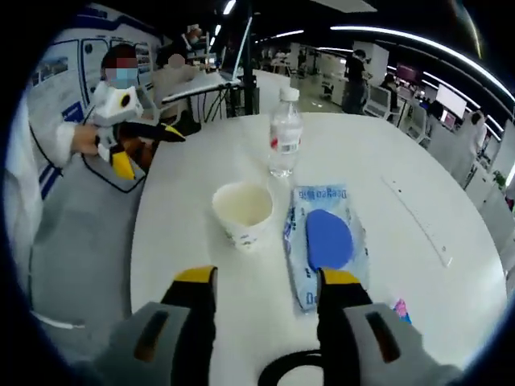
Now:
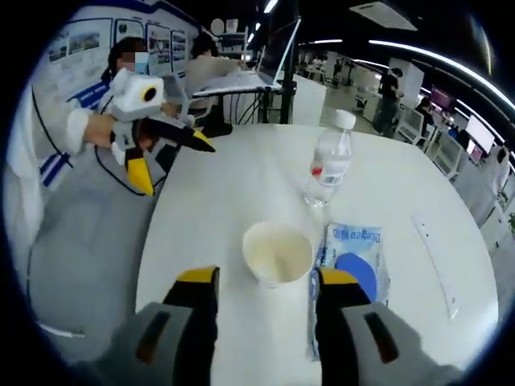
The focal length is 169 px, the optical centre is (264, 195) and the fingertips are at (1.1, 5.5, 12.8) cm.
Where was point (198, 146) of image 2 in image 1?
[170, 138]
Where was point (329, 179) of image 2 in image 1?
[286, 148]
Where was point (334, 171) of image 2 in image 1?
[288, 139]
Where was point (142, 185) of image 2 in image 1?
[125, 172]
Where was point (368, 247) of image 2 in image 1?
[337, 203]
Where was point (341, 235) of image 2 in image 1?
[307, 196]
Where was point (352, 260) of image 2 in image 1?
[322, 216]
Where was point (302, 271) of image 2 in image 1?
[266, 215]
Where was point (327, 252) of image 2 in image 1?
[296, 211]
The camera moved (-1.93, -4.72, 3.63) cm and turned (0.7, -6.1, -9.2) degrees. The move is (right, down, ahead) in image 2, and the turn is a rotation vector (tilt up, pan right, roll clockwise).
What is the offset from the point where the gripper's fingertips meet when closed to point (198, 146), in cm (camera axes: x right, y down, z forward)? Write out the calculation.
Match in image 1: (170, 138)
Lens distortion: too large to triangulate
Estimated depth ≈ 25.5 cm
Right of the camera ≈ -10.9 cm
Down from the camera ≈ -8.0 cm
From the fingertips = (right, down, depth) - fingertips = (-10.9, -8.0, 25.5) - (1.1, 5.5, 12.8) = (-12.0, -13.5, 12.7) cm
Would the fingertips close on that exact spot? no
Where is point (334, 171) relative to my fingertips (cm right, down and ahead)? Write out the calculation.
Match in image 1: (288, 139)
Lens distortion: small
With the camera's turn undone = (288, 139) rotated by (-0.7, 6.1, 9.2) degrees = (315, 146)
Disparity in y = 146 - 171 = -25 px
Pixels from centre = 146 - 195 = -49 px
Depth = (focal length * move down - pixels from centre * move ahead) / disparity = (169 * (-4.72) - (-49) * 3.63) / (-25) = (-797.68 - (-177.87)) / (-25) = -619.81 / (-25) = 24.8 cm
Right of the camera ≈ 10.9 cm
Down from the camera ≈ -3.7 cm
From the fingertips = (right, down, depth) - fingertips = (10.9, -3.7, 24.8) - (1.1, 5.5, 12.8) = (9.8, -9.2, 12.0) cm
Would the fingertips close on that exact spot? no
